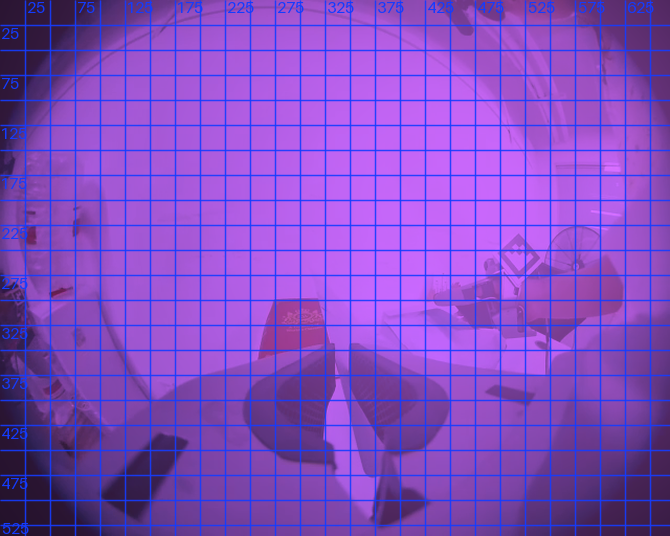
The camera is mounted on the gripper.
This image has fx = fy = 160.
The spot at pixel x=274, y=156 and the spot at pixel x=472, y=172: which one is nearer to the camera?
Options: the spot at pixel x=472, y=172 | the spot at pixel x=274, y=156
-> the spot at pixel x=274, y=156
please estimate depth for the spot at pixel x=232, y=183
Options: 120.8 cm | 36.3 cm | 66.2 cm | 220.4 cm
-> 36.3 cm
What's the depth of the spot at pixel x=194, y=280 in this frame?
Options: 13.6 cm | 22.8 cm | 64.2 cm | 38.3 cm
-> 38.3 cm
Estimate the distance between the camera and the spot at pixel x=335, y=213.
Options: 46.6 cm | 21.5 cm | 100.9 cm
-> 46.6 cm
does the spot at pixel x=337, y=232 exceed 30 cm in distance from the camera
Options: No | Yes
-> Yes
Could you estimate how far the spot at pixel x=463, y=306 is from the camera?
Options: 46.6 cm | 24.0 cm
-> 24.0 cm
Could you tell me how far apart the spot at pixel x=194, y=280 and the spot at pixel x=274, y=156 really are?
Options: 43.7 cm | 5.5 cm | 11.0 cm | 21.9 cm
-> 43.7 cm
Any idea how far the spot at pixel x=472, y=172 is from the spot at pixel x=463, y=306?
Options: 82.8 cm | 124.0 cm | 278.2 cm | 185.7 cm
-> 82.8 cm
